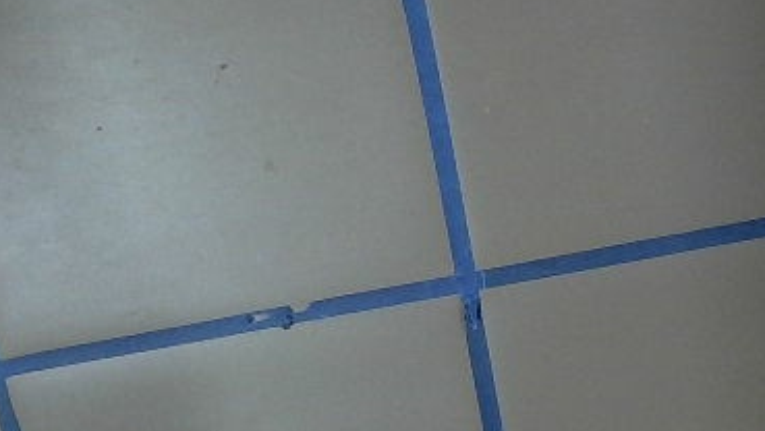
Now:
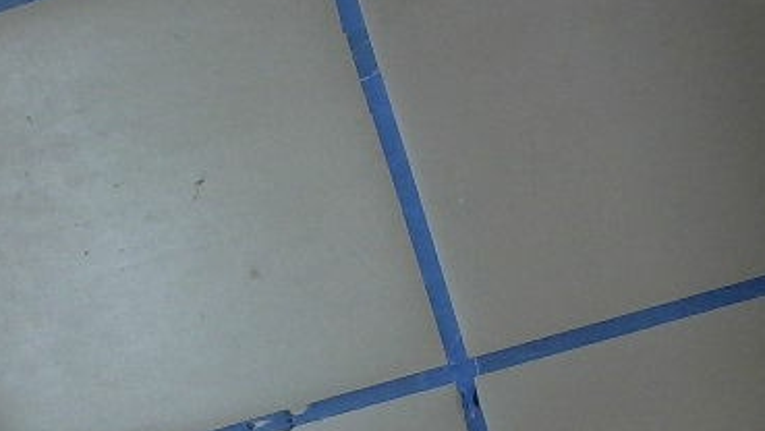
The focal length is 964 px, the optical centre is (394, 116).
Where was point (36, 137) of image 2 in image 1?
[58, 4]
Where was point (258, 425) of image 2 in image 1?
[257, 319]
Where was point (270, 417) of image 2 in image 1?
[270, 312]
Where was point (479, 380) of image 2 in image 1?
[484, 293]
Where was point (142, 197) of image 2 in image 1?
[162, 76]
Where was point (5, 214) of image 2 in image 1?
[19, 80]
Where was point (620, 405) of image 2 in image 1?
[621, 331]
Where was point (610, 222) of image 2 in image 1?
[633, 147]
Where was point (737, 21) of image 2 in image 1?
out of view
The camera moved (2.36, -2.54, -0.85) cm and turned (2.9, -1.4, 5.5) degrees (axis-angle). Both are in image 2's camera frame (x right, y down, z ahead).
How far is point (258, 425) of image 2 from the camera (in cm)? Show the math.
Same point in image 1: (257, 319)
Lens distortion: small
Corrected for the turn = (257, 319) rotated by (-2.9, 1.4, -5.5) degrees = (302, 381)
Shift in x = 302 − 258 = 44 px
Pixels from centre = 302 − 394 = -92 px
Depth = (focal length × move right − pixels from centre × move ahead) ÷ shift = (964 × 2.36 − (-92) × (-0.85)) ÷ 44 = (2275.04 − 78.2) ÷ 44 = 2196.84 ÷ 44 = 49.9 cm
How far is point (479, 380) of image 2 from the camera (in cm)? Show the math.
Same point in image 1: (484, 293)
Lens distortion: small
Corrected for the turn = (484, 293) rotated by (-2.9, 1.4, -5.5) degrees = (528, 334)
Shift in x = 528 − 479 = 49 px
Pixels from centre = 528 − 394 = 134 px
Depth = (focal length × move right − pixels from centre × move ahead) ÷ shift = (964 × 2.36 − 134 × (-0.85)) ÷ 49 = (2275.04 − (-113.9)) ÷ 49 = 2388.94 ÷ 49 = 48.8 cm
